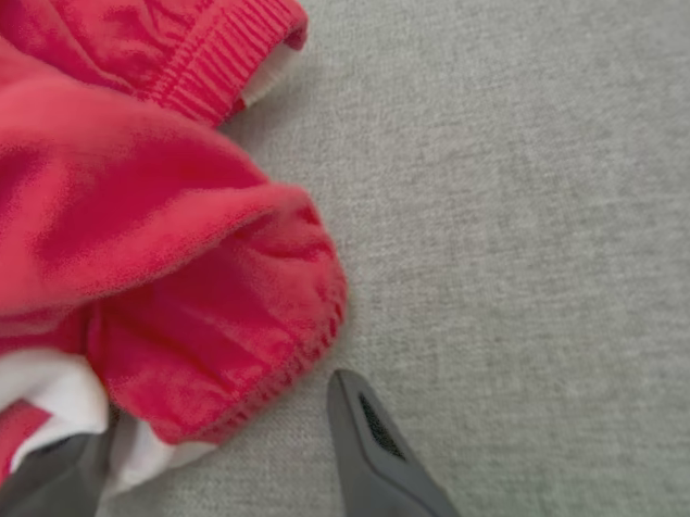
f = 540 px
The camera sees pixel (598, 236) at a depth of 10.8 centimeters.
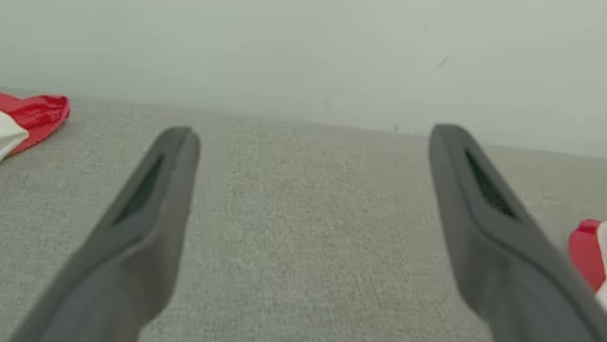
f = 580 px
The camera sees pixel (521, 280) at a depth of 7.6 centimeters.
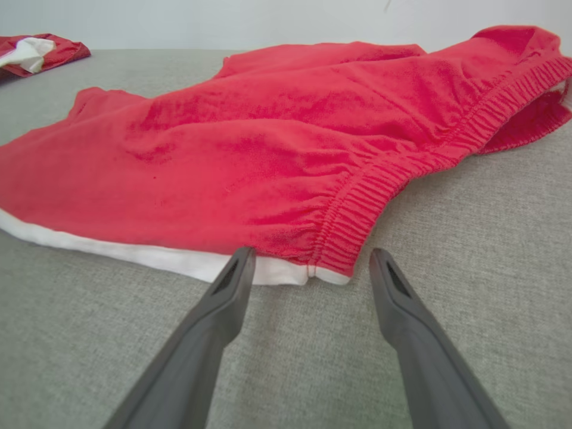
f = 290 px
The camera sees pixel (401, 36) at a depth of 42.5 centimeters.
